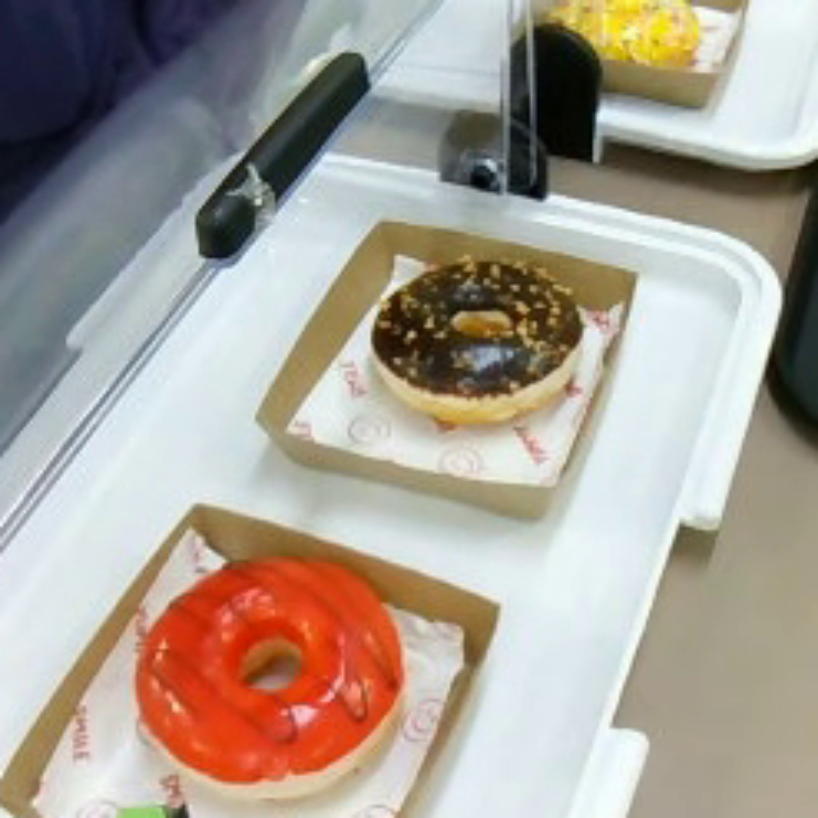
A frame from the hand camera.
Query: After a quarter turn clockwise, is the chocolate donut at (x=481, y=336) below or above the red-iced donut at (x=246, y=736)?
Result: Below
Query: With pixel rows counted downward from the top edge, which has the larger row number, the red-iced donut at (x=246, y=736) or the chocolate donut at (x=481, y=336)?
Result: The red-iced donut
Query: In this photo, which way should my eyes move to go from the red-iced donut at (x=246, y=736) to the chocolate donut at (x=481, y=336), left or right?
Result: Right
